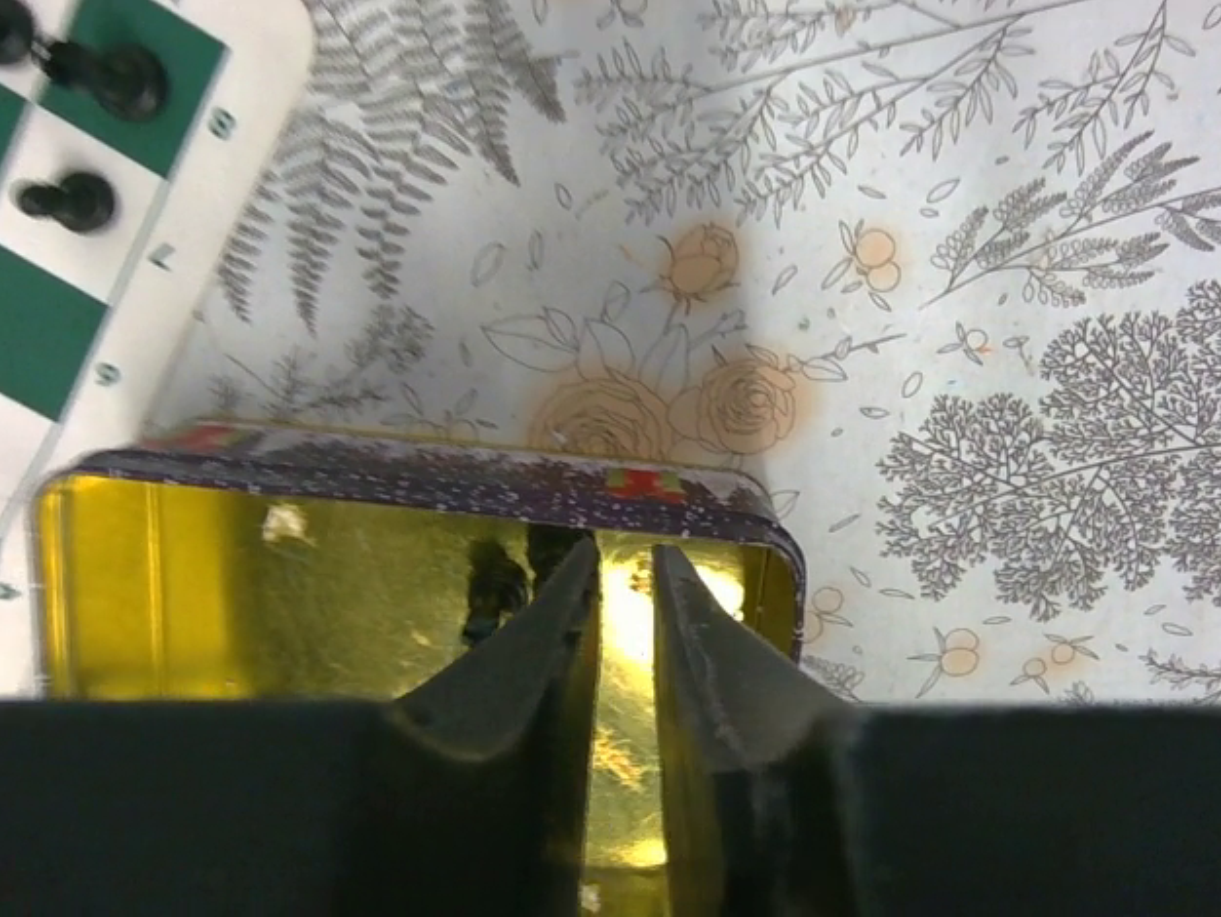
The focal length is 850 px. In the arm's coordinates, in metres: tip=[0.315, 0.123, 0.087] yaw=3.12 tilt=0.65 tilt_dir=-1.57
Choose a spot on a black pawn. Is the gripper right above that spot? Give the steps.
Black pawn: pixel (75, 199)
Going straight down, the gripper lands at: (633, 494)
Error right in the image ≈ -0.142 m
Error up in the image ≈ 0.069 m
Image right, in the arm's axes = (cos(yaw), sin(yaw)) = (cos(3.12), sin(3.12)) = (-1.000, 0.022)
Image up, in the arm's axes = (-sin(yaw), cos(yaw)) = (-0.022, -1.000)
Move = error right * image right + error up * image up = -0.142 * (-1.000, 0.022) + 0.069 * (-0.022, -1.000) = (0.140, -0.072) m
Target = tip + move = (0.315, 0.123) + (0.140, -0.072) = (0.455, 0.051) m
Distance to move = sqrt(0.140^2 + (-0.072)^2) = 0.157 m
Lined up (within 0.02 m)? 0.157 >= 0.02, so no
